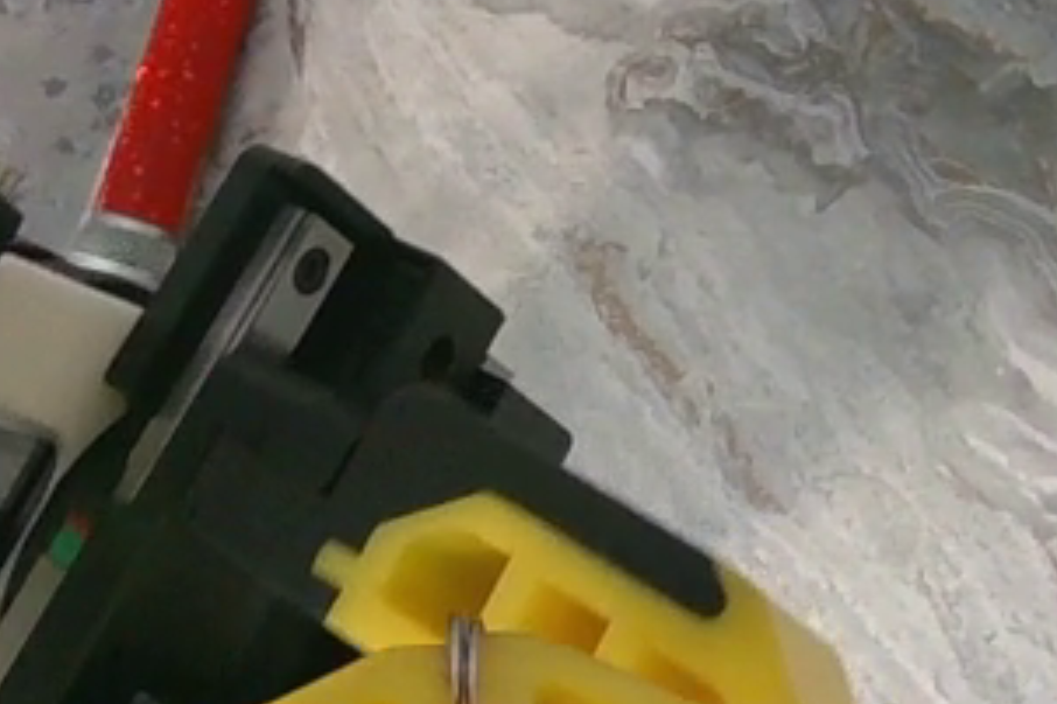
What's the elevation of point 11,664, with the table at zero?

10.9 inches

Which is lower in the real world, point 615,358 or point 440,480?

point 615,358

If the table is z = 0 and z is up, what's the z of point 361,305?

9.4 inches

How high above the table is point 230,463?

10.6 inches

